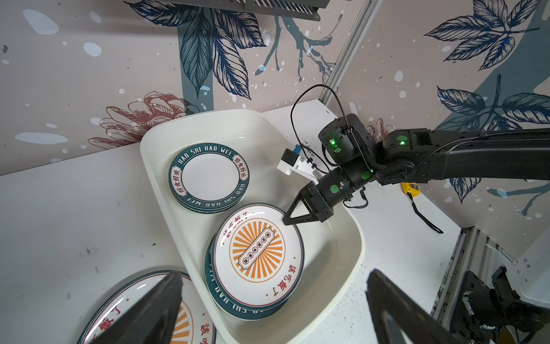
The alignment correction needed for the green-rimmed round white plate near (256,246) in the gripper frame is 3.5 centimetres to the left and 22.9 centimetres down.
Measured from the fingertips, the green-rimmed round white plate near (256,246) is 32.5 centimetres away.
